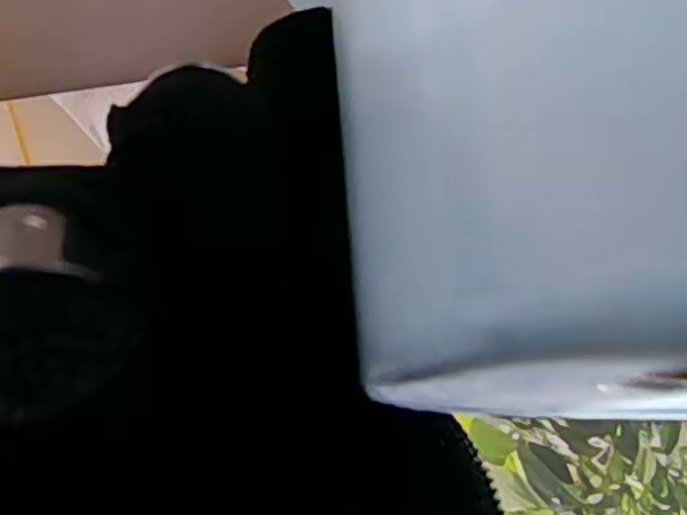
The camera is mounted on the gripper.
between the spot at pixel (x=626, y=71) and the spot at pixel (x=57, y=145) which is further from camera
Tell me briefly.
=> It would be the spot at pixel (x=57, y=145).
In this picture, how far from the camera is the spot at pixel (x=649, y=53)? Give it in centimeters. Tell me briefly.
=> 6.9 cm.
Verify: the spot at pixel (x=21, y=4) has smaller depth from the camera than the spot at pixel (x=434, y=367). Return a boolean.
=> false
